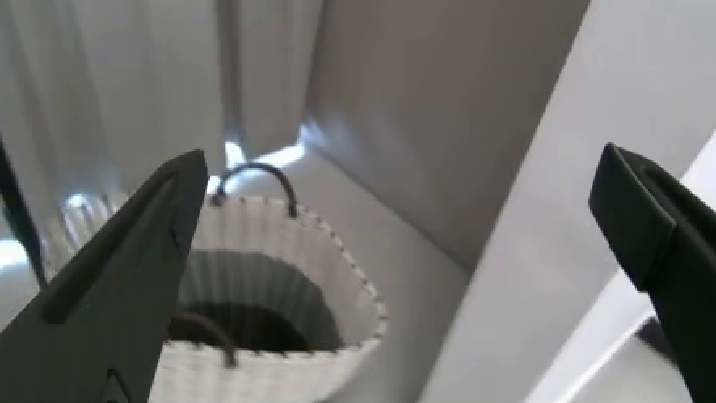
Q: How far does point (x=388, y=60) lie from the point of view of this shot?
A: 1.416 metres
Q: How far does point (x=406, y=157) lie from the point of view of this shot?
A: 1.520 metres
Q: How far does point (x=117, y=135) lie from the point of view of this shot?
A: 1.187 metres
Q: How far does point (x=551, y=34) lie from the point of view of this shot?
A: 1.082 metres
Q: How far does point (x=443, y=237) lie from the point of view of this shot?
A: 1.539 metres
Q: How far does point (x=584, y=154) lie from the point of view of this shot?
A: 0.449 metres
